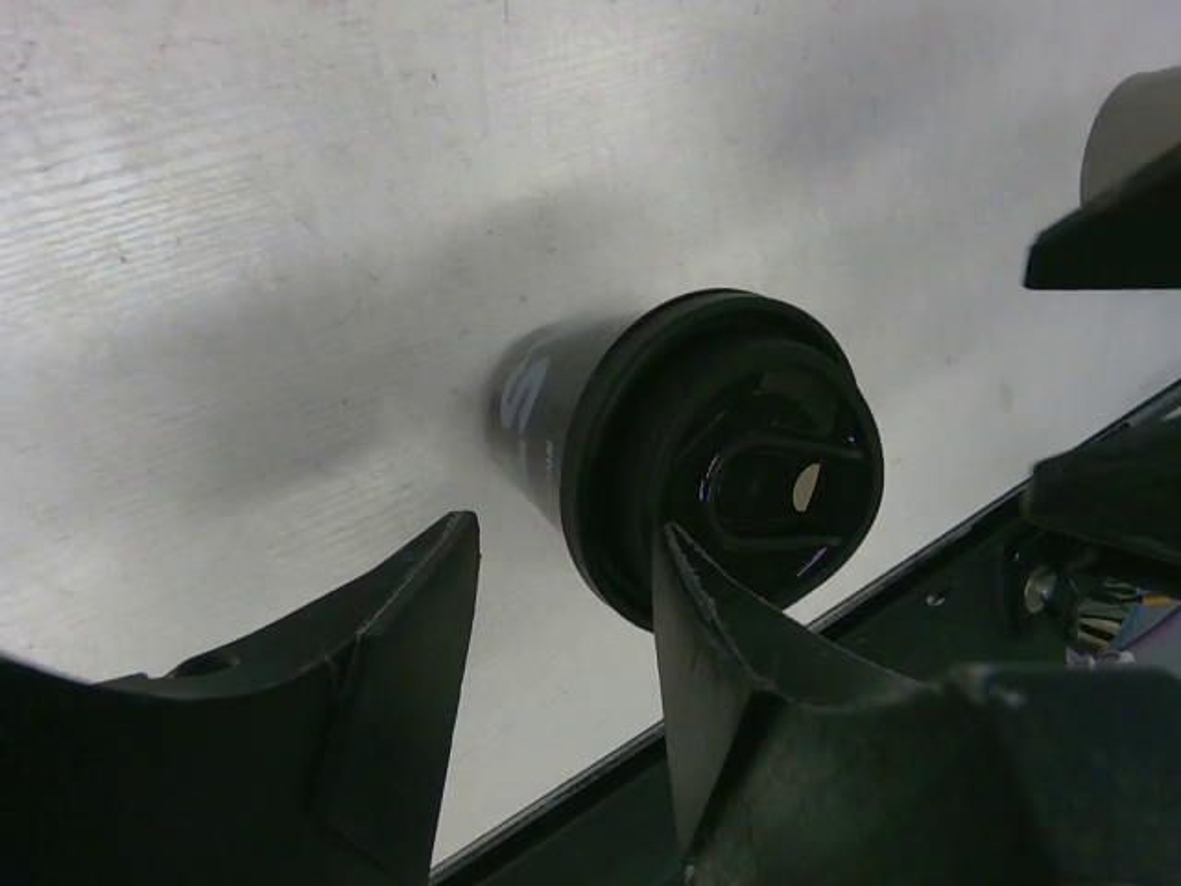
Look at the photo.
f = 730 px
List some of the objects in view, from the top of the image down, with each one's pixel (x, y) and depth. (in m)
1. gray cylindrical object: [1139, 122]; 0.368 m
2. gray cylindrical object: [735, 419]; 0.169 m

